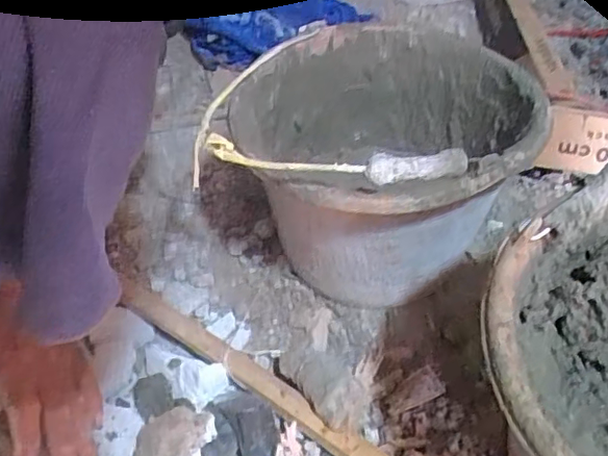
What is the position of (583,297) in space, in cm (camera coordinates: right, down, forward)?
(19.1, 4.7, 43.1)

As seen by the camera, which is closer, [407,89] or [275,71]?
[275,71]

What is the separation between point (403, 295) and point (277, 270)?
5.18 inches

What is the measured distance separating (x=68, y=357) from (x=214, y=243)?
0.232m

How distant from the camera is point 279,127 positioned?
0.623 meters

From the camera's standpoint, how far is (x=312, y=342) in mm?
597

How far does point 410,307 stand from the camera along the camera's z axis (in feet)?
2.075

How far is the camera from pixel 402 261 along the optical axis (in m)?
0.557

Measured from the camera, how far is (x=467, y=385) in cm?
57.4

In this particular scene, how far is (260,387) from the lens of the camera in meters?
0.533

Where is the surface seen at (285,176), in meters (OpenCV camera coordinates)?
(-0.014, -0.039, 0.482)

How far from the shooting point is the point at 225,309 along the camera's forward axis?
0.618 m

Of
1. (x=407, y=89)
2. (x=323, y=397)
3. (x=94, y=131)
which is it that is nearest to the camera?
(x=94, y=131)

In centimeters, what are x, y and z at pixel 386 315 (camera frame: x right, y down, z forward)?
(8.2, 8.8, 62.6)

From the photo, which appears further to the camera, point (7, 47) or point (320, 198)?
point (320, 198)

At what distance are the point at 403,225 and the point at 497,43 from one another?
72.7 cm

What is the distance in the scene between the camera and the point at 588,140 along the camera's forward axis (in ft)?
2.465

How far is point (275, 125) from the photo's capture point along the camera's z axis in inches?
24.28

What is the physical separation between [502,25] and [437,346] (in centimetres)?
73.0

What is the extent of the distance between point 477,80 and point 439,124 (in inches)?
2.44

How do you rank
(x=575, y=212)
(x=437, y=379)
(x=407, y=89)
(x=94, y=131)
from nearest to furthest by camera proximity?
(x=94, y=131)
(x=575, y=212)
(x=437, y=379)
(x=407, y=89)

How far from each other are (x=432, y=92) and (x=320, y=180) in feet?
0.852

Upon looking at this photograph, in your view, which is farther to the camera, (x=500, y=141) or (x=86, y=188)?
(x=500, y=141)
